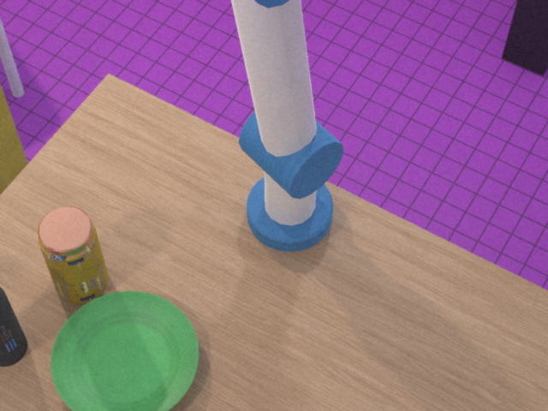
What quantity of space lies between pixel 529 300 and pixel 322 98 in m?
1.18

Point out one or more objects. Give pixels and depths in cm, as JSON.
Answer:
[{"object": "jar", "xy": [73, 254], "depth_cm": 142.9}]

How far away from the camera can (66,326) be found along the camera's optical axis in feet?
4.92

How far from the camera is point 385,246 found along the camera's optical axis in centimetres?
159.5

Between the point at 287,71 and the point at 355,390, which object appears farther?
the point at 355,390

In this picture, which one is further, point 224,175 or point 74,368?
point 224,175

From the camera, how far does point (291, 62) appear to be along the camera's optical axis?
124.0cm

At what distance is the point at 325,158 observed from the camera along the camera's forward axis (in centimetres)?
144.1

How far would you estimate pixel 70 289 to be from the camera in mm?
1500

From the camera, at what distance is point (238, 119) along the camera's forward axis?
2.58m

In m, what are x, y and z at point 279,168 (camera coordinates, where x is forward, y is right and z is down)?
(1.425, 0.008, -0.050)

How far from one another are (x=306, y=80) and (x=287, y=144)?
116mm

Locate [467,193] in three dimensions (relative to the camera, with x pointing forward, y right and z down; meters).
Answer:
(2.463, 0.452, -0.027)

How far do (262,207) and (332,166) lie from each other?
0.537 ft

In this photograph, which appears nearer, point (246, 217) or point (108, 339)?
point (108, 339)

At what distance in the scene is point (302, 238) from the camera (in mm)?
1563

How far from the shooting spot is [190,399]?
1.46m

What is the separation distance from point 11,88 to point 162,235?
3.772 feet
